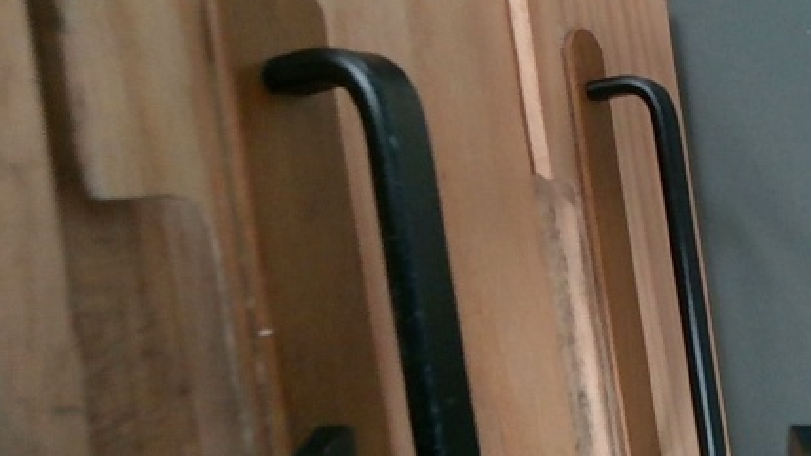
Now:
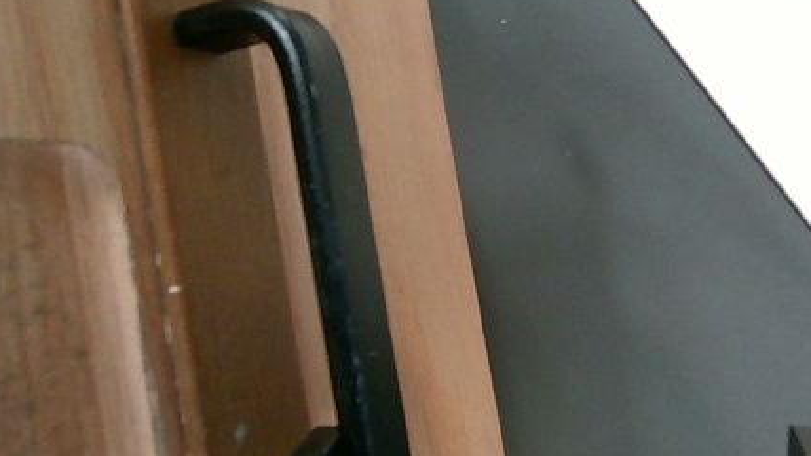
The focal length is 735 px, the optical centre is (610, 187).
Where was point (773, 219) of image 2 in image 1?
out of view
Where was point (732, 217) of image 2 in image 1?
out of view
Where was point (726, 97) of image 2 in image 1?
out of view
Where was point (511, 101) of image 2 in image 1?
out of view
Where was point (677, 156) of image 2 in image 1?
out of view
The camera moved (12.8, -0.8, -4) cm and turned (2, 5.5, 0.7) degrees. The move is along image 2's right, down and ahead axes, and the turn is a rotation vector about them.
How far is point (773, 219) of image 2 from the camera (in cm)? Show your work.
Match in image 1: out of view, so can't triangulate
Depth ≈ 38.4 cm
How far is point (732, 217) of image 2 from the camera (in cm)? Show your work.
Match in image 1: out of view, so can't triangulate
Depth ≈ 39.1 cm
